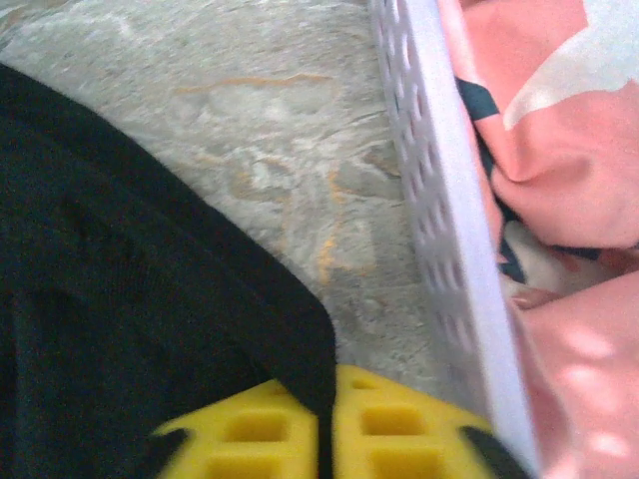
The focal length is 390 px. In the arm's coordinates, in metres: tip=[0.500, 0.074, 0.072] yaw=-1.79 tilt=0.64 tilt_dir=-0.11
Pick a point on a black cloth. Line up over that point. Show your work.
Black cloth: pixel (145, 311)
Going straight down, the gripper lands at: (335, 362)
Offset right in the picture: about -0.069 m
Offset up in the picture: about 0.019 m
Picture right, in the arm's axes = (cos(yaw), sin(yaw)) = (cos(-1.79), sin(-1.79)) = (-0.217, -0.976)
Picture up, in the arm's axes = (-sin(yaw), cos(yaw)) = (0.976, -0.217)
Move = offset right * picture right + offset up * picture up = -0.069 * (-0.217, -0.976) + 0.019 * (0.976, -0.217) = (0.034, 0.063) m
Target = tip + move = (0.500, 0.074) + (0.034, 0.063) = (0.534, 0.137) m
Distance to move = sqrt(0.034^2 + 0.063^2) = 0.072 m
Already lined up (within 0.02 m)? 0.072 >= 0.02, so no
